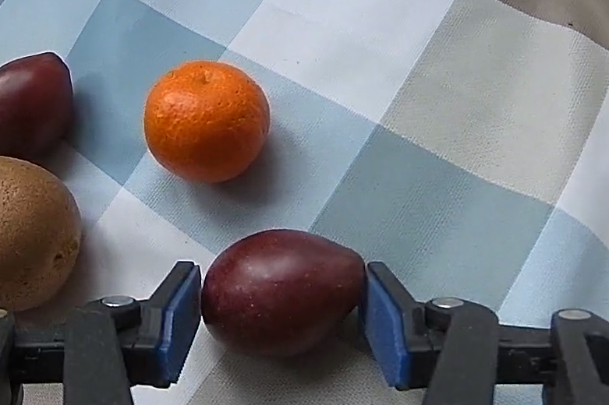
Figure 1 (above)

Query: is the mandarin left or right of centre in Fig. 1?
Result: Left.
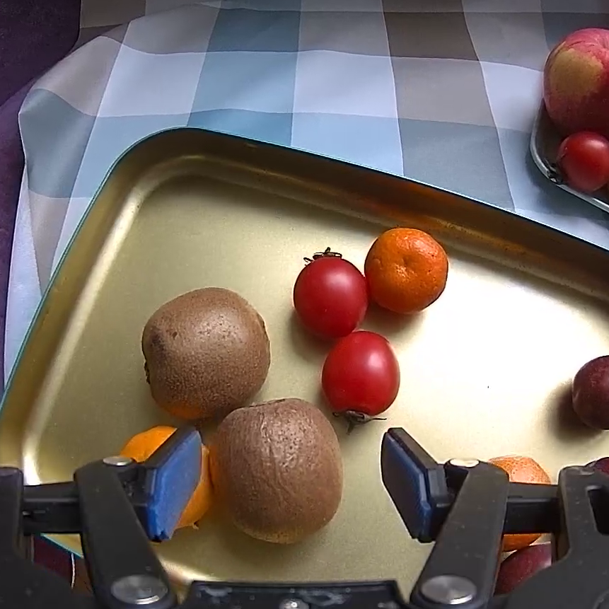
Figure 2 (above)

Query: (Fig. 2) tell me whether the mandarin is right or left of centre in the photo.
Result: Right.
